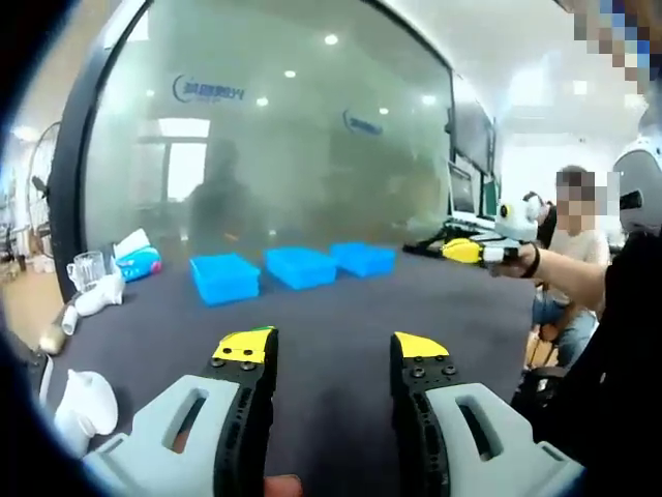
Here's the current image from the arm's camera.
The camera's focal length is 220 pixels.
Seen from the camera, point (253, 151) lies at a depth of 0.603 metres.
The Euclidean distance from point (484, 193) to point (498, 166) measures 0.207 metres.
Point (437, 337) sits 0.284 metres from the camera.
